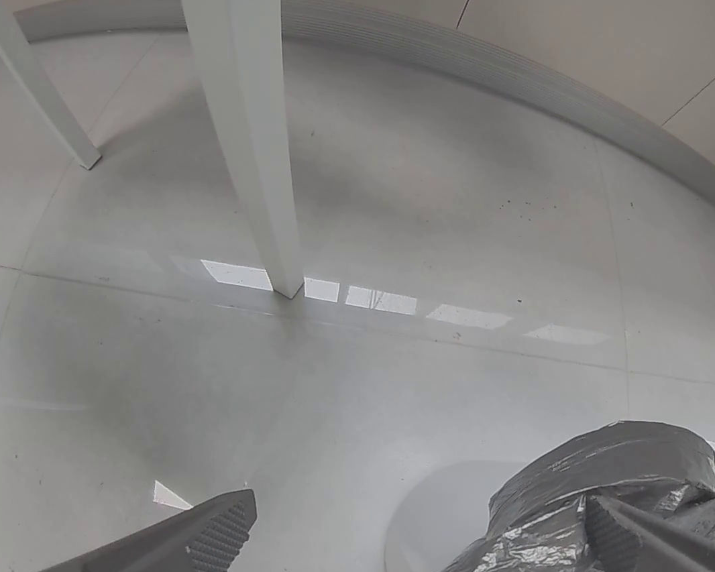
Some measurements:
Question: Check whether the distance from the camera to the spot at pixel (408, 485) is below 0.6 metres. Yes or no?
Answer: Yes.

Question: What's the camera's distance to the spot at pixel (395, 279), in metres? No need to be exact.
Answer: 0.39

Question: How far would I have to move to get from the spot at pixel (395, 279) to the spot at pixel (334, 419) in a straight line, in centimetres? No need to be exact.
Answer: 17

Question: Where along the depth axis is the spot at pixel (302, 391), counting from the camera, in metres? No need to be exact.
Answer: 0.33

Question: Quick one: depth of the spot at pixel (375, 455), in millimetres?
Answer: 316

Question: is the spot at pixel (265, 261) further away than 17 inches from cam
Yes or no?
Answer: No.

